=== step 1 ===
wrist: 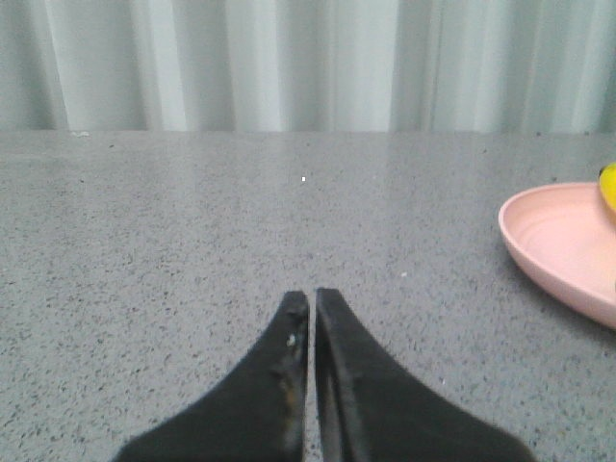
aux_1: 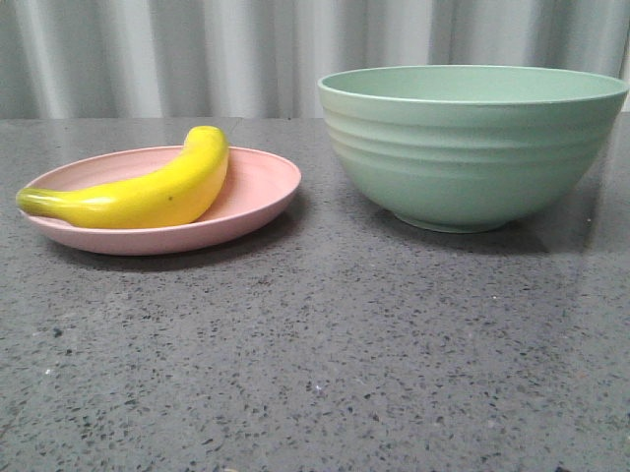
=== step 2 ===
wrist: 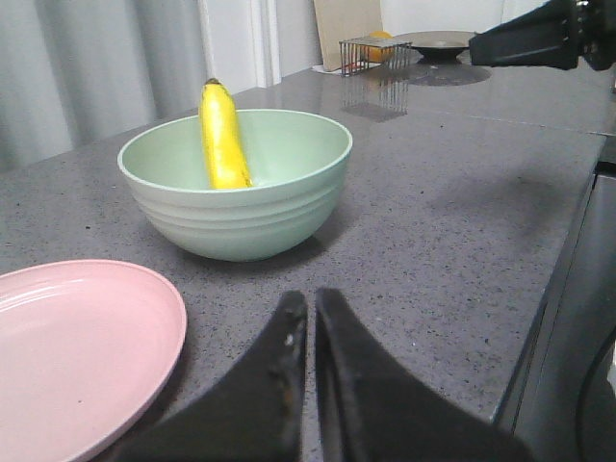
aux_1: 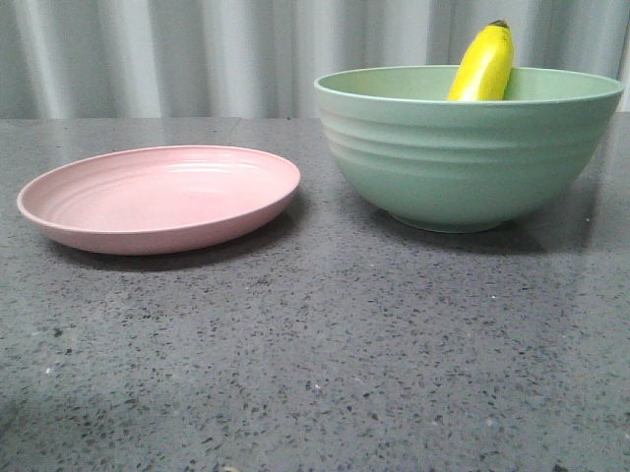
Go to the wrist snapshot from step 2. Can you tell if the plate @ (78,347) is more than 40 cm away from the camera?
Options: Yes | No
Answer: No
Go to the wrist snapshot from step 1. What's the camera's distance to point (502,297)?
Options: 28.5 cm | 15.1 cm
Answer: 28.5 cm
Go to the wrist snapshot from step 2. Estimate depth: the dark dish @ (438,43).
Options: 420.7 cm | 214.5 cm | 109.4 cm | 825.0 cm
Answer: 109.4 cm
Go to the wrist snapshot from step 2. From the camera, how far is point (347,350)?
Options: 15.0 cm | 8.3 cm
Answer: 8.3 cm
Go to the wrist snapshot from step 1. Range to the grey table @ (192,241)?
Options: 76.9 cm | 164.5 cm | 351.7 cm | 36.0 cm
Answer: 36.0 cm
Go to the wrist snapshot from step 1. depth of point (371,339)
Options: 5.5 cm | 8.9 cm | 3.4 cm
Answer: 8.9 cm
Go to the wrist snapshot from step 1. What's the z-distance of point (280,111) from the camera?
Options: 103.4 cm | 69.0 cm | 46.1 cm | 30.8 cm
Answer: 69.0 cm
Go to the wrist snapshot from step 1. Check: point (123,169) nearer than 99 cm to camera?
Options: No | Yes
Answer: Yes
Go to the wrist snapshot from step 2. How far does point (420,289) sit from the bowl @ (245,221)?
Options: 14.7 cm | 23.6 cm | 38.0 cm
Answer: 14.7 cm
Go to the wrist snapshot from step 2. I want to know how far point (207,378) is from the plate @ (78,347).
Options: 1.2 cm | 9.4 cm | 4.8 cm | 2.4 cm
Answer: 9.4 cm
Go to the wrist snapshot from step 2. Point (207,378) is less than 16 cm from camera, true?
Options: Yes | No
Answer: No
